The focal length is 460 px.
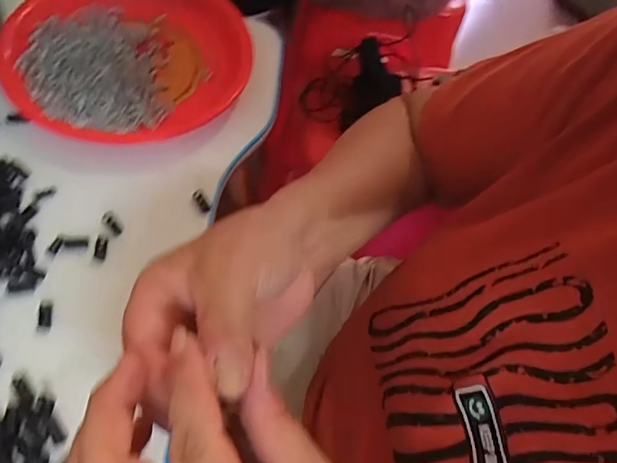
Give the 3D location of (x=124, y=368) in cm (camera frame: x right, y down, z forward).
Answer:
(-7.1, 5.3, 16.9)

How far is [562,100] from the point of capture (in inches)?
9.90

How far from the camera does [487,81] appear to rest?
0.308m

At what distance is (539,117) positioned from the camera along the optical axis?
0.856 ft

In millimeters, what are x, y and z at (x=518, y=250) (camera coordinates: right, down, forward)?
(108, 10, 251)

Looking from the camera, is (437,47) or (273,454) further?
(437,47)

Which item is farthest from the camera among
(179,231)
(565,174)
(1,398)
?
(179,231)

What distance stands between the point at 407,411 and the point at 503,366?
68 millimetres

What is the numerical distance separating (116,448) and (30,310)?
20.2 cm

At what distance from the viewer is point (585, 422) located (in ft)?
0.681

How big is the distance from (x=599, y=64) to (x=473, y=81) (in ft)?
0.295

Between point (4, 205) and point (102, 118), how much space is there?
0.106 meters

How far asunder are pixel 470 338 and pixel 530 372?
0.113 feet

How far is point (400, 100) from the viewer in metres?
0.371

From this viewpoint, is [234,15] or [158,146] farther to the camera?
[234,15]

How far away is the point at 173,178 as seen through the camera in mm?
374

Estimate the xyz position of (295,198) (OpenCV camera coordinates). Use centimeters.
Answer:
(-0.9, -1.9, 26.6)

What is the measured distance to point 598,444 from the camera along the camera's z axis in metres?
0.200

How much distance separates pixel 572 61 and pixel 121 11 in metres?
0.428

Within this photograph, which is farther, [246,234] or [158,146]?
[158,146]

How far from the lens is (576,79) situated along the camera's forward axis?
0.248 metres

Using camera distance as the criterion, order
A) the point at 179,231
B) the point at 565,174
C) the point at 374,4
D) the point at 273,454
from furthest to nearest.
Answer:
1. the point at 374,4
2. the point at 179,231
3. the point at 565,174
4. the point at 273,454

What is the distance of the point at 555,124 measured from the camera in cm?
25.3
